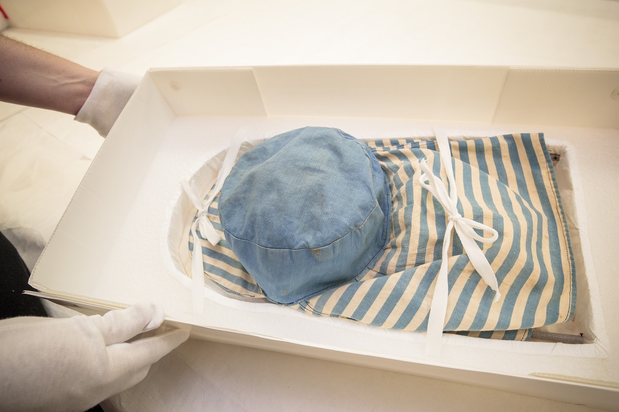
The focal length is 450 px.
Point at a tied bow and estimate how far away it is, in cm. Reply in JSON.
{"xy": [465, 241], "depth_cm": 47.4}
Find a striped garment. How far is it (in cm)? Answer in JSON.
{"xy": [418, 244], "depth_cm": 49.7}
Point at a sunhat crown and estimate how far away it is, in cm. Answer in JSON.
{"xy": [305, 211], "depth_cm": 46.1}
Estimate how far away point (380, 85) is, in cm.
61.5
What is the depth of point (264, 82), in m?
0.647
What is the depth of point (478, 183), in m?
0.535
